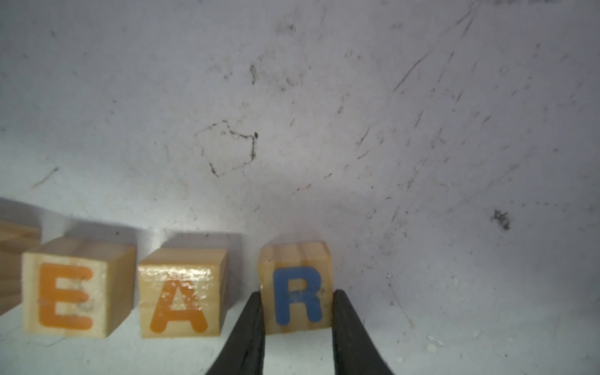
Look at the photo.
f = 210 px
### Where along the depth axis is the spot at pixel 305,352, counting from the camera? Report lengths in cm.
about 10.5 cm

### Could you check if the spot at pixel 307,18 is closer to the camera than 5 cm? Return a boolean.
false

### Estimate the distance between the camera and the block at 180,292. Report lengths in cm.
about 8.0 cm

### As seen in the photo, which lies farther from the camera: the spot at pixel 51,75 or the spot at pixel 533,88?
the spot at pixel 533,88

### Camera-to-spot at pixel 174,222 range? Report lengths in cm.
about 9.1 cm

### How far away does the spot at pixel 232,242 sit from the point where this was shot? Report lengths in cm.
about 9.5 cm

